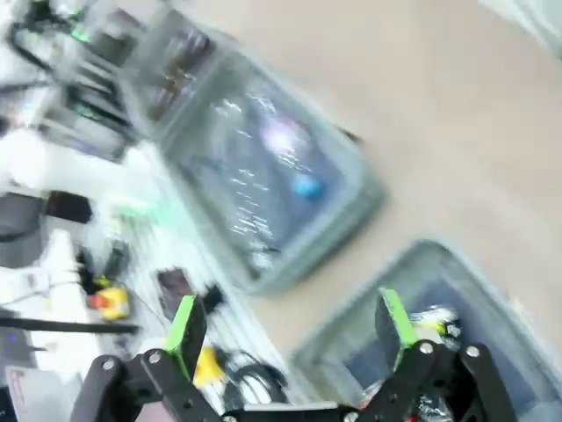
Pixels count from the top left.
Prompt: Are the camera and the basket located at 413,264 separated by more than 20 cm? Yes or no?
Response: yes

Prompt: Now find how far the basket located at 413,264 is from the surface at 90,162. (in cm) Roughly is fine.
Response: about 76 cm

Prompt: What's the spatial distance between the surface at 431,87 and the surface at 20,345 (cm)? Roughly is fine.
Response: about 146 cm

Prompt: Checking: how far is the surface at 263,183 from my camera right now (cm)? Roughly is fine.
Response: about 47 cm

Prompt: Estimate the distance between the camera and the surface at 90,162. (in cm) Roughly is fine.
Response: about 70 cm

